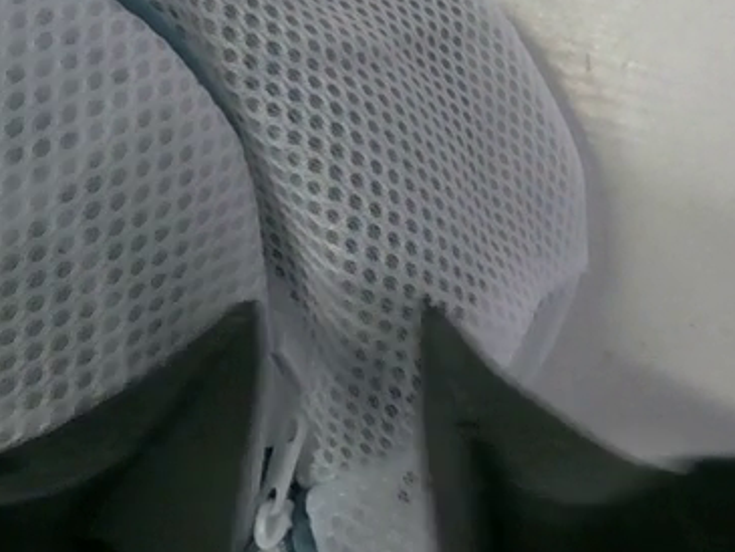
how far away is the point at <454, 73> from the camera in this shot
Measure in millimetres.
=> Approximately 173mm.
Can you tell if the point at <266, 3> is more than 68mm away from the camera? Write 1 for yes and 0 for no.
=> 1
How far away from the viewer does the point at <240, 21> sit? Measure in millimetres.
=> Approximately 144mm.
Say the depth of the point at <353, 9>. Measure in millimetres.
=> Approximately 161mm.
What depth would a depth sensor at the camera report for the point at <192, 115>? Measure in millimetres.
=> Approximately 135mm.
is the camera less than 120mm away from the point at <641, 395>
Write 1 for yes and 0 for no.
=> 0
